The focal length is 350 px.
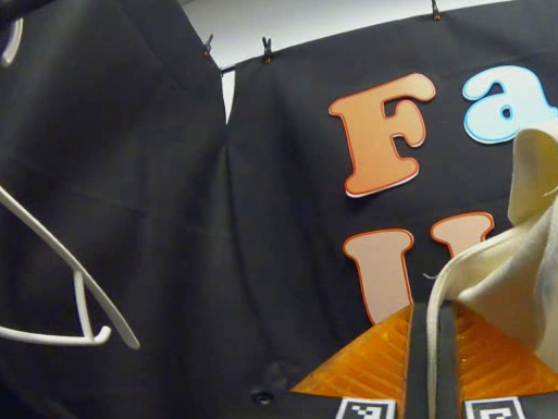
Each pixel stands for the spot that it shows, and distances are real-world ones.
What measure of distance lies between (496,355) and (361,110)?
83.2 cm

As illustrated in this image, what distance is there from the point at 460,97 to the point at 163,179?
0.727 m

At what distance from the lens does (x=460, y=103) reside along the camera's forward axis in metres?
0.683

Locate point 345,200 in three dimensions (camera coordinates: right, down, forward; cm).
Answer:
(15.1, -2.3, 78.6)

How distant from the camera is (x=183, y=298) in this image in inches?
28.23

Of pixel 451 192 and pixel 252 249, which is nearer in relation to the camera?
pixel 451 192

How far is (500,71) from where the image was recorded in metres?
0.636

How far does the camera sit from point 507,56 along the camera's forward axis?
0.637 meters

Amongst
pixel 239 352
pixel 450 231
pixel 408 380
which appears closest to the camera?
pixel 408 380

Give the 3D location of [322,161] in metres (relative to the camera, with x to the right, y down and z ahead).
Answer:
(0.107, -0.133, 0.851)

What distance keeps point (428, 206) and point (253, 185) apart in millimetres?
462

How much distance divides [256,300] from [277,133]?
0.510m

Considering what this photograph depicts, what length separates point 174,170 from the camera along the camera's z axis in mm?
821

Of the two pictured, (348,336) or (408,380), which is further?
(348,336)

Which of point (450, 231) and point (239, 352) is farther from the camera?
point (239, 352)

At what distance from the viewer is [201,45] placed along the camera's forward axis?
38.77 inches

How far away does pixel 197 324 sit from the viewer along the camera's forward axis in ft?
2.356

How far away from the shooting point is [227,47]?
1.395m

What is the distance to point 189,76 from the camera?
0.931 m

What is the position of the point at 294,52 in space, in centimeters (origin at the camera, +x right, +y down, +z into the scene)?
(1.7, -58.0, 106.6)

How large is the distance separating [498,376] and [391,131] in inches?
30.23

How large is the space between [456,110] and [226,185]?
63.7 centimetres

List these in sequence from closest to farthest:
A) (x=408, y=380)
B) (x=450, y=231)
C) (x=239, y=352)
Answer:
1. (x=408, y=380)
2. (x=450, y=231)
3. (x=239, y=352)
